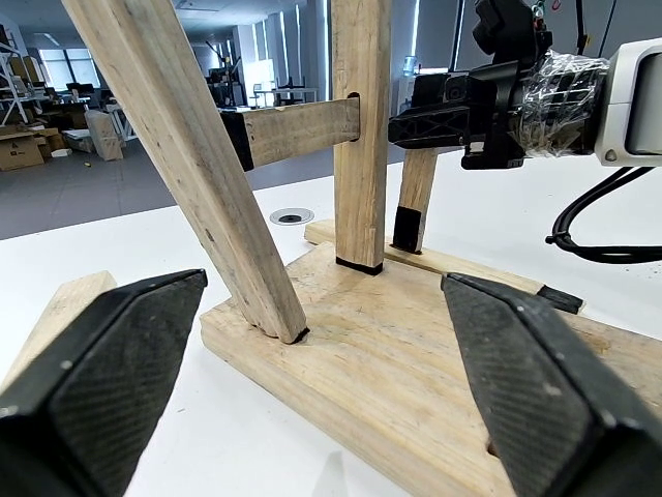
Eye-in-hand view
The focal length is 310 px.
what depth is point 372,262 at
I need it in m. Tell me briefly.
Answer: Relative to the camera, point 372,262 sits at a depth of 0.240 meters.
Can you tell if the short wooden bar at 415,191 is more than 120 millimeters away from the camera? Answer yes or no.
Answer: Yes.
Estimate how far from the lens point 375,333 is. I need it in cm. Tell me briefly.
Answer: Along the camera's viewing axis, point 375,333 is 18.5 centimeters out.
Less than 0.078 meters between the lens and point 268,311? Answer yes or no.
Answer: No.
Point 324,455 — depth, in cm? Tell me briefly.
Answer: Measured from the camera, point 324,455 is 15.3 centimeters away.
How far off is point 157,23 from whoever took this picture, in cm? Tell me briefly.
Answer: Point 157,23 is at a depth of 10.2 centimeters.
